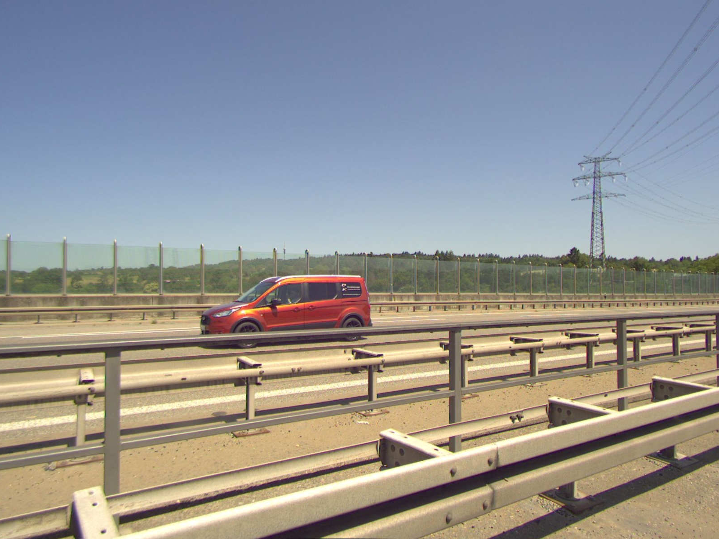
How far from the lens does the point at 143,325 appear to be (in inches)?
658

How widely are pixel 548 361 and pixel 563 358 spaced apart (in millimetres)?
1089

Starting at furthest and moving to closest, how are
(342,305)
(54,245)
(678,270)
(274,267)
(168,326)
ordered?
1. (678,270)
2. (274,267)
3. (54,245)
4. (168,326)
5. (342,305)

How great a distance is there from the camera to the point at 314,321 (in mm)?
12034

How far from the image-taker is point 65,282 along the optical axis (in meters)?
19.2

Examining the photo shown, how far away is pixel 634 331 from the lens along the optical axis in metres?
7.41

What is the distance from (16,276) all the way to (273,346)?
14808 mm

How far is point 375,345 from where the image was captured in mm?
10908

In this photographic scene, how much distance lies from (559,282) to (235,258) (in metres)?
28.3

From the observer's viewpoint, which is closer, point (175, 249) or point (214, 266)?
point (175, 249)

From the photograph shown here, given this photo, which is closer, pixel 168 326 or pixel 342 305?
pixel 342 305

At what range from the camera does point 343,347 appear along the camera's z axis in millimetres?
10352

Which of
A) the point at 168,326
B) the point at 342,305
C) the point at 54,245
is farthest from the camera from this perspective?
the point at 54,245

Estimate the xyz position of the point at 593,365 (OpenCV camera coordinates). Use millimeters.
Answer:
(3810, 1509, 7345)

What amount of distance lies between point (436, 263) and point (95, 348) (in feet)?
78.7

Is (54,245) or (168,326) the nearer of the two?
(168,326)

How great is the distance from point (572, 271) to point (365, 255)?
21982 millimetres

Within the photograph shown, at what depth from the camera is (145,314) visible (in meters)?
20.6

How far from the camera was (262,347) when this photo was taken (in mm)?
10435

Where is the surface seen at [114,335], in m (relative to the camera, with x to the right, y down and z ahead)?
(-7.34, 1.91, 12.97)

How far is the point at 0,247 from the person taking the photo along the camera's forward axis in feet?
58.8

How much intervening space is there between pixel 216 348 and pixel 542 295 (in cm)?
3268

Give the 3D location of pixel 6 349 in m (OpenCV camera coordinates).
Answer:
(-8.19, 1.79, 9.97)
